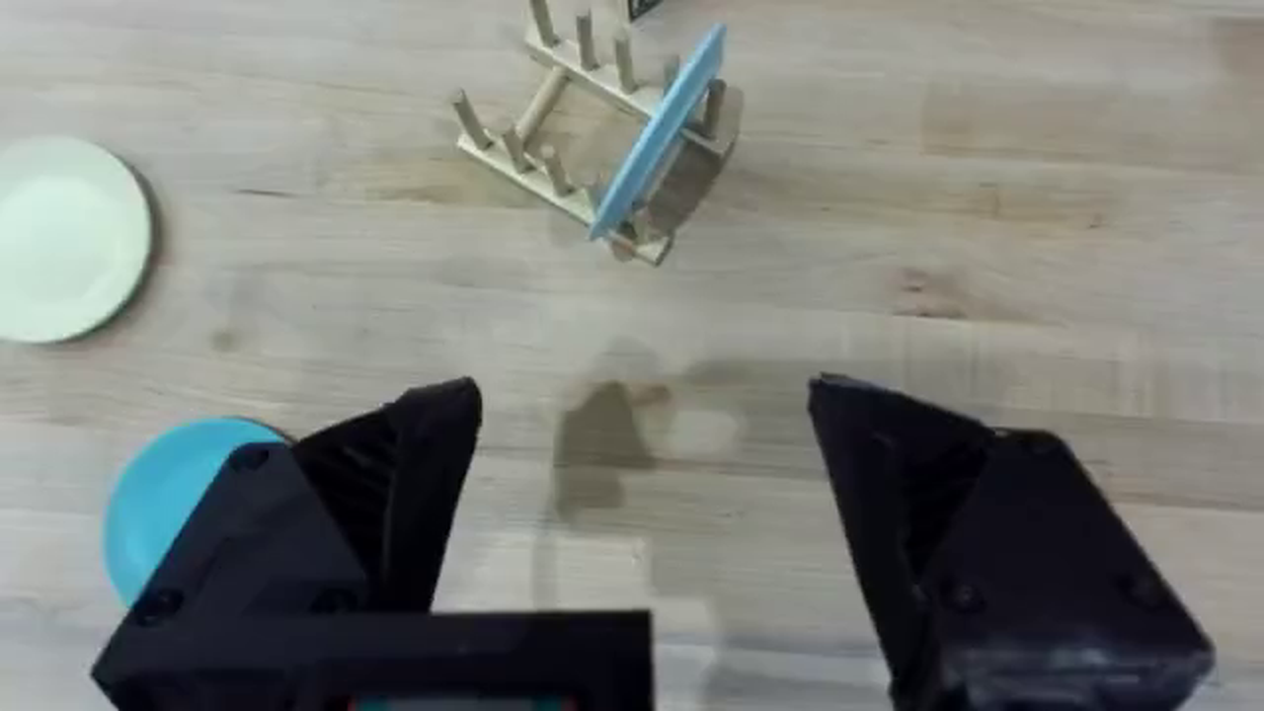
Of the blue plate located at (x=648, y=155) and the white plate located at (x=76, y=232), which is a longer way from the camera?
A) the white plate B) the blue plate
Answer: A)
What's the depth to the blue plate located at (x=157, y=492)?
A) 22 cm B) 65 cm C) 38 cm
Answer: C)
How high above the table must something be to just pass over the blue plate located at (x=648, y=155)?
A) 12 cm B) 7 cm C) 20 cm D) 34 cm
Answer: A)
